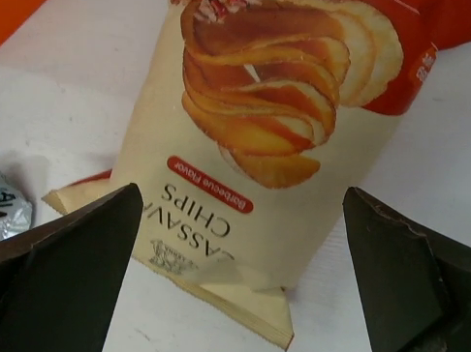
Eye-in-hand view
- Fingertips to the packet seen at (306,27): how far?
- 8.3 cm
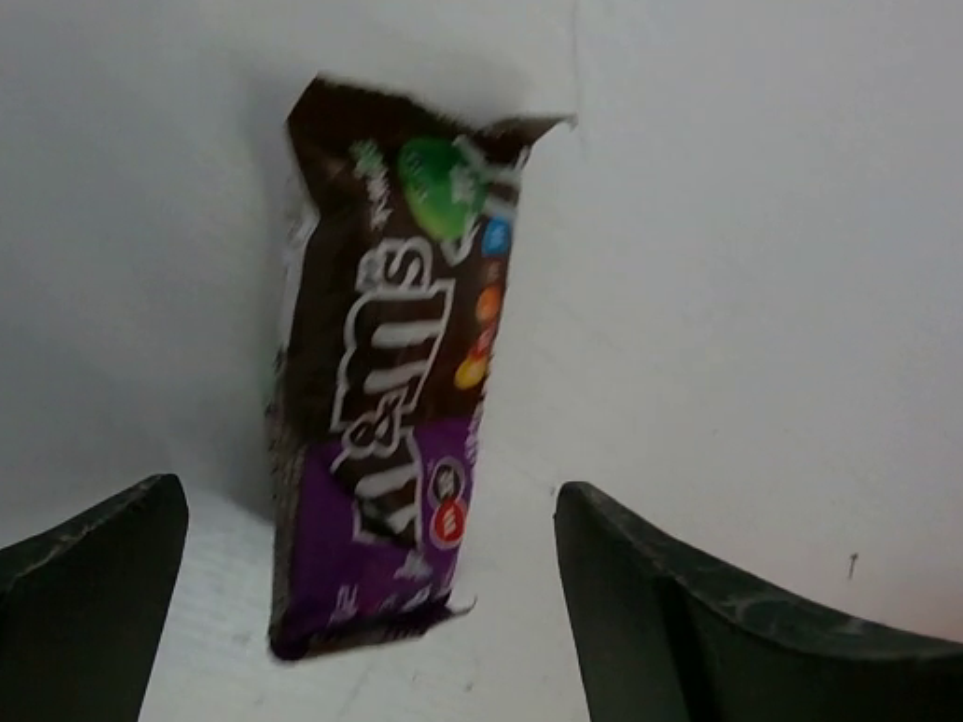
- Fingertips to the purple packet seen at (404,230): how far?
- 5.3 cm
